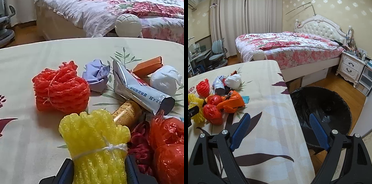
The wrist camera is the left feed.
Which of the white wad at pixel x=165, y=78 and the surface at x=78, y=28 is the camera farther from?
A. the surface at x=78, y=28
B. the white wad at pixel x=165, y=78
A. the surface at x=78, y=28
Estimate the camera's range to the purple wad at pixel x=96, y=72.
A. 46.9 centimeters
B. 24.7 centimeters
B. 24.7 centimeters
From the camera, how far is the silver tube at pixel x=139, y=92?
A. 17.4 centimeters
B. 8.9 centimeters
A. 17.4 centimeters
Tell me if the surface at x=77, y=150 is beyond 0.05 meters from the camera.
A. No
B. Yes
B. Yes
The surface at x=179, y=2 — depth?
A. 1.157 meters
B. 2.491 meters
A. 1.157 meters
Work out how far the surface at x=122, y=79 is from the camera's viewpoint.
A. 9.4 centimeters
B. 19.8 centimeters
B. 19.8 centimeters
